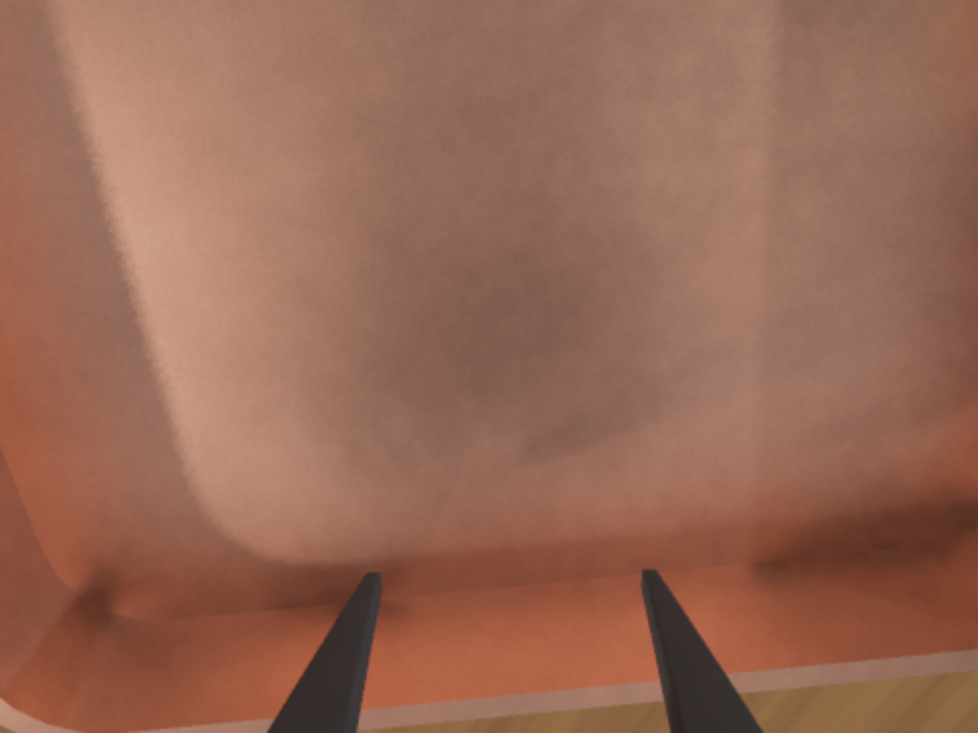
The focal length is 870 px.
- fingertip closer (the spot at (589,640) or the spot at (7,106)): spot at (589,640)
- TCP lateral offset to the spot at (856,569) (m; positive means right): +0.07
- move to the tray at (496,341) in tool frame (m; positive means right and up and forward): [+0.00, +0.04, +0.02]
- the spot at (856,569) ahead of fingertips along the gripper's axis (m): 0.02
